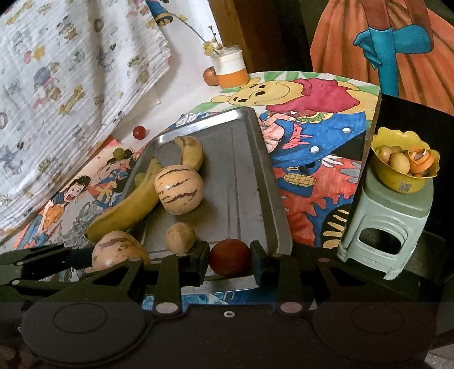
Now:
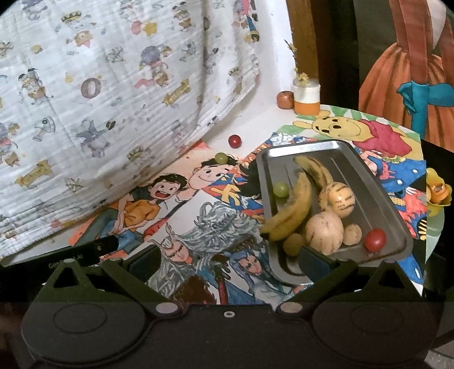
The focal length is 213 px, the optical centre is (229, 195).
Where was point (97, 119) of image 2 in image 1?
[10, 144]
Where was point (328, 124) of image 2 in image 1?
[251, 92]
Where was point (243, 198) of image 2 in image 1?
[114, 194]
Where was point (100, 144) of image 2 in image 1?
[16, 163]
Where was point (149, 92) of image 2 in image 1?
[46, 109]
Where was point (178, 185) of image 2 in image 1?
[83, 187]
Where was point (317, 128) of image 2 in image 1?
[235, 99]
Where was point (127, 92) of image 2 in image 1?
[27, 115]
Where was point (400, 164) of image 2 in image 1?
[323, 123]
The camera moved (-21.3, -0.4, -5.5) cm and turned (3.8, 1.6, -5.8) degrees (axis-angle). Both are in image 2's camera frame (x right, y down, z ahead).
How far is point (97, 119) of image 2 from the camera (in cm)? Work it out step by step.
Same point in image 1: (10, 144)
Lens distortion: too large to triangulate
Depth by eye ≈ 28.9 cm
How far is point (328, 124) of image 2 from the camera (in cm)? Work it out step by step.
Same point in image 1: (251, 92)
Lens distortion: too large to triangulate
Depth by eye ≈ 52.0 cm
